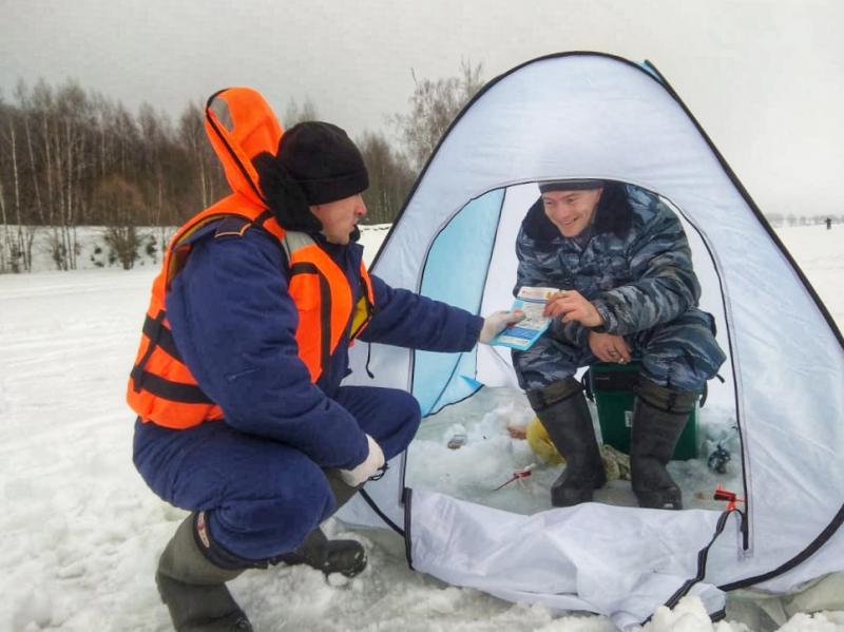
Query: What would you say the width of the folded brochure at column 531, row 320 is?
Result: 10.8 centimeters
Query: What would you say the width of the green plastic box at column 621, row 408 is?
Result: 25.9 centimeters
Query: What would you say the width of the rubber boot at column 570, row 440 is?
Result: 11.5 centimeters
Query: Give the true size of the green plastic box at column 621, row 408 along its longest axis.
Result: 41.3 centimeters
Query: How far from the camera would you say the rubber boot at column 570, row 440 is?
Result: 209.9 centimeters
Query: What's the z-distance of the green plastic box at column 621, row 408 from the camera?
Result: 234.4 centimeters
